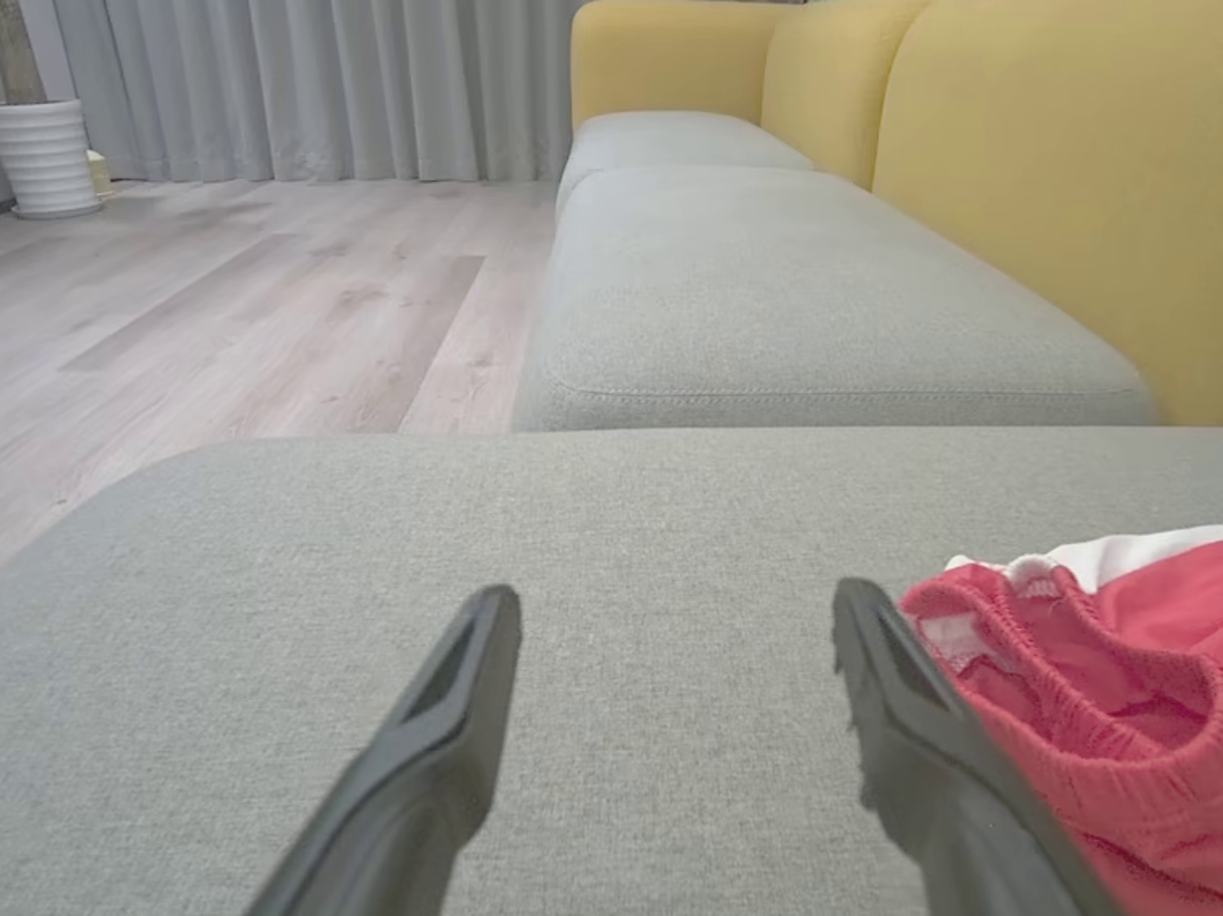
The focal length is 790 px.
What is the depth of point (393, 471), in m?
0.430
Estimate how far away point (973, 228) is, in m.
1.116
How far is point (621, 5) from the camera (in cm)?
254.1
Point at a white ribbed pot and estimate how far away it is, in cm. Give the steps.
Position in the image: (39, 132)
Edge pixels: (1, 165), (86, 148)
Size in the image = √((86 - 1)² + (165 - 148)²) = 87 px
Real size ≈ 28.3 cm
Distance = focal length · real size / size in the image = 790 · 28.3 / 87 = 257.0 cm
